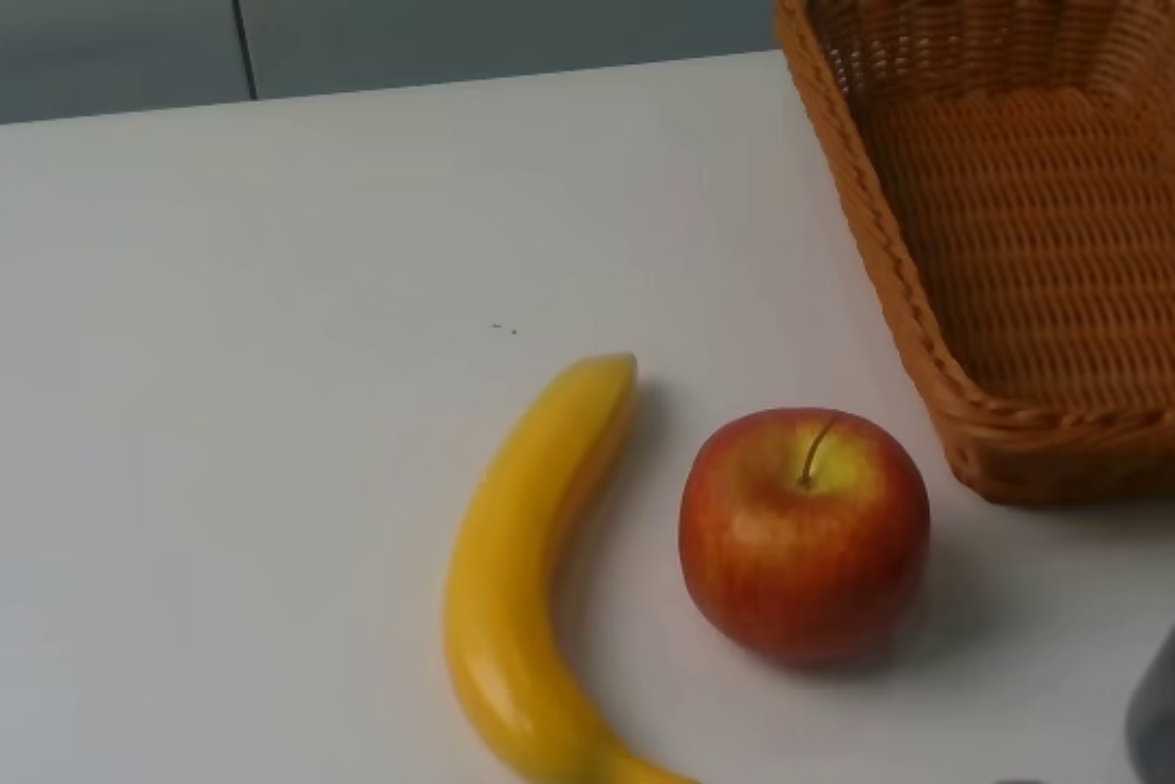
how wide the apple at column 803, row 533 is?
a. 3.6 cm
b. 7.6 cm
b.
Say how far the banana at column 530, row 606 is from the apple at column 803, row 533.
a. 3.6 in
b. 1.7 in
a.
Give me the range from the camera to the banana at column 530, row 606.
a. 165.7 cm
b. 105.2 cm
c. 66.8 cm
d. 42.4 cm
d.
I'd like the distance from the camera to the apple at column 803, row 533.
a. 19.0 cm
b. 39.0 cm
b.
